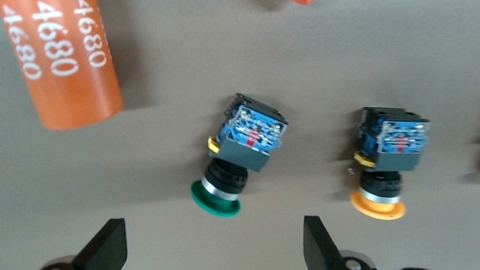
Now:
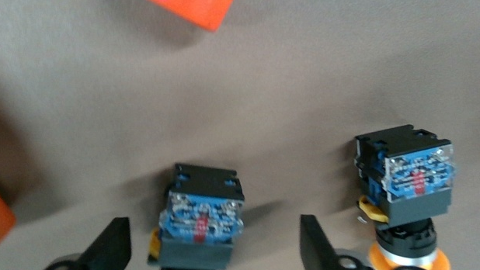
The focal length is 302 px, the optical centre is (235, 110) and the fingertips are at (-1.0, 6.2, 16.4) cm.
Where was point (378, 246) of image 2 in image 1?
[359, 189]
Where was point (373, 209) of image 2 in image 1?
[365, 158]
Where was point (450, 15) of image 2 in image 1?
[449, 37]
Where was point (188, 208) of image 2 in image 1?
[250, 120]
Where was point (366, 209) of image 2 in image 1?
[359, 158]
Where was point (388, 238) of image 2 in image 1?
[369, 181]
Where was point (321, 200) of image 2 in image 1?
[327, 148]
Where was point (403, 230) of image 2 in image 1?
[382, 176]
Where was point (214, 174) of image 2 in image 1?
[265, 106]
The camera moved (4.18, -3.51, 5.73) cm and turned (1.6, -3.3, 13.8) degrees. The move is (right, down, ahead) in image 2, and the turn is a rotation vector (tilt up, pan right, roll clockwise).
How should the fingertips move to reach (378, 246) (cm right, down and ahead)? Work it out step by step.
In image 1: (359, 189)
Lens distortion: small
Corrected for the turn = (359, 189) rotated by (-1.6, 3.3, -13.8) degrees = (398, 165)
Disparity in y = 165 − 246 = -81 px
Pixels from centre = 165 − 110 = 55 px
Depth = (focal length × move down − pixels from centre × move ahead) / disparity = (302 × (-3.51) − 55 × 5.73) / (-81) = (-1060.02 − 315.15) / (-81) = -1375.17 / (-81) = 17.0 cm
Right of the camera ≈ 8.2 cm
Down from the camera ≈ 7.7 cm
From the fingertips = (right, down, depth) − fingertips = (8.2, 7.7, 17.0) − (-1.0, 6.2, 16.4) = (9.2, 1.5, 0.6) cm
Would the fingertips close on that exact spot? no
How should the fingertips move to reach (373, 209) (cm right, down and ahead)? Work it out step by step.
In image 1: (365, 158)
Lens distortion: small
Corrected for the turn = (365, 158) rotated by (-1.6, 3.3, -13.8) degrees = (396, 132)
Disparity in y = 132 − 209 = -77 px
Pixels from centre = 132 − 110 = 22 px
Depth = (focal length × move down − pixels from centre × move ahead) / disparity = (302 × (-3.51) − 22 × 5.73) / (-77) = (-1060.02 − 126.06) / (-77) = -1186.08 / (-77) = 15.4 cm
Right of the camera = (x − centre x) × depth / focal length = (373 − 235) × 15.4 / 302 = 7.0 cm
Down from the camera = (y − centre y) × depth / focal length = (209 − 110) × 15.4 / 302 = 5.0 cm
From the fingertips = (right, down, depth) − fingertips = (7.0, 5.0, 15.4) − (-1.0, 6.2, 16.4) = (8.0, -1.2, -1.0) cm
Would the fingertips close on that exact spot? no
